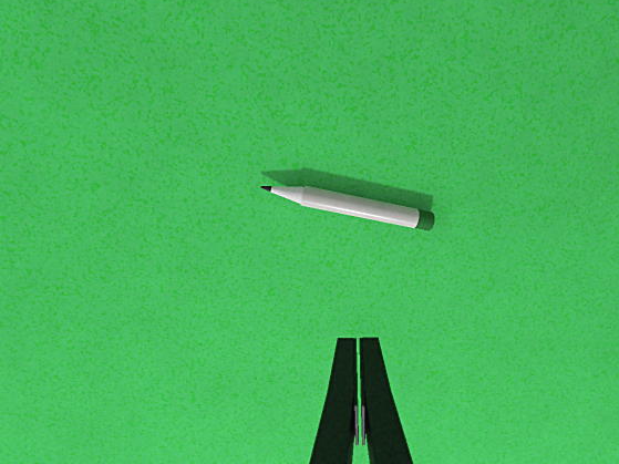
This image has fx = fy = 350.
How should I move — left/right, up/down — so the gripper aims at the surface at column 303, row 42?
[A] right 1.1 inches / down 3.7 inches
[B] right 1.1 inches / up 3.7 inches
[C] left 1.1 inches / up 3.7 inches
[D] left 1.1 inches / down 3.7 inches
[C]
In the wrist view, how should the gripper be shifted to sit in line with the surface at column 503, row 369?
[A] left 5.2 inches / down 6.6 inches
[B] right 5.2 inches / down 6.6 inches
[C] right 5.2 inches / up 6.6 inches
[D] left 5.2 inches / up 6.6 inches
[B]
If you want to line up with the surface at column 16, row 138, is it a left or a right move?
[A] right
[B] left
[B]
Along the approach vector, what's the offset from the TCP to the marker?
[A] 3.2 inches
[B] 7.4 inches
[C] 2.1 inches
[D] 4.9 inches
[D]
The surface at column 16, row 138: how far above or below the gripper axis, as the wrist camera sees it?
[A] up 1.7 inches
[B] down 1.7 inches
[A]
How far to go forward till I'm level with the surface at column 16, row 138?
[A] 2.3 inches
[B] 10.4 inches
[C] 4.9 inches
[C]
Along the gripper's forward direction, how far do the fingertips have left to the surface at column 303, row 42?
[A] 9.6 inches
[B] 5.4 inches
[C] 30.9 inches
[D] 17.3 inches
[B]
